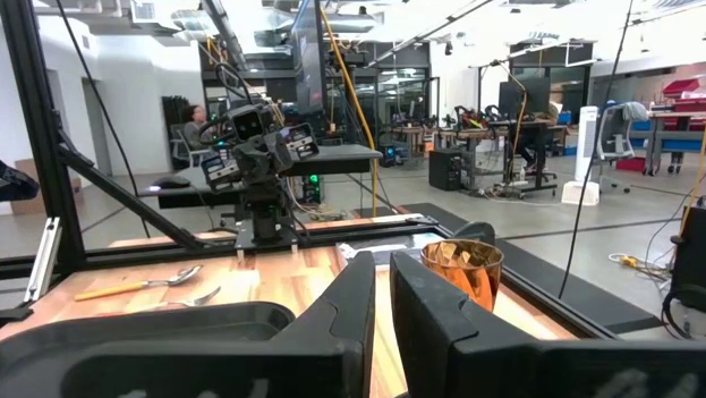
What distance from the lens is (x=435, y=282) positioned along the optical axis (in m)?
0.082

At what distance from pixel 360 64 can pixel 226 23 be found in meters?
3.779

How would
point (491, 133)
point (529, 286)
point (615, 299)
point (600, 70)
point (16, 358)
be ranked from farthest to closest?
point (600, 70) → point (491, 133) → point (615, 299) → point (529, 286) → point (16, 358)

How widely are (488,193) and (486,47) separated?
229.6 cm

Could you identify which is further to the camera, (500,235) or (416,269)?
(500,235)

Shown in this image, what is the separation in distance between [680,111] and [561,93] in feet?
4.500

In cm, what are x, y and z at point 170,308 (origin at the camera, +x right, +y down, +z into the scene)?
(-24.4, 14.7, 48.3)

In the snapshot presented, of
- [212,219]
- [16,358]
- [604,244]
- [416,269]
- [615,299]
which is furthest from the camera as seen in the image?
[604,244]

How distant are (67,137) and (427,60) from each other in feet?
17.467

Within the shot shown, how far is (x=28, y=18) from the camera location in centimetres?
57.8

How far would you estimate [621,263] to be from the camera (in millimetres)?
2546

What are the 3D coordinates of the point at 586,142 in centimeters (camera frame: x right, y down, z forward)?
(256.6, -62.2, 402.9)

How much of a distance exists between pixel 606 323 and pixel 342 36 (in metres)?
4.546

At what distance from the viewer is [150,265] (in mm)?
676

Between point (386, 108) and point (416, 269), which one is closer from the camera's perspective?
point (416, 269)

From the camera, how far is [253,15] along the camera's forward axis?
477.9 centimetres

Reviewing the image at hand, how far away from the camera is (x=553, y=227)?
3337mm

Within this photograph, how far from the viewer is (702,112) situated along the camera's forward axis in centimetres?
444.8

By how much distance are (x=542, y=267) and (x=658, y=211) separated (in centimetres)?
214.4

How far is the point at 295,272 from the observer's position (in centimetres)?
63.8

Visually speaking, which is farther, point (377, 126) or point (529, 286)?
point (377, 126)

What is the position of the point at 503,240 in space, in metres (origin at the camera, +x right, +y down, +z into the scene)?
(1.249, 0.348, 3.040)

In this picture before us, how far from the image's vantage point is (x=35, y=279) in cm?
58.2
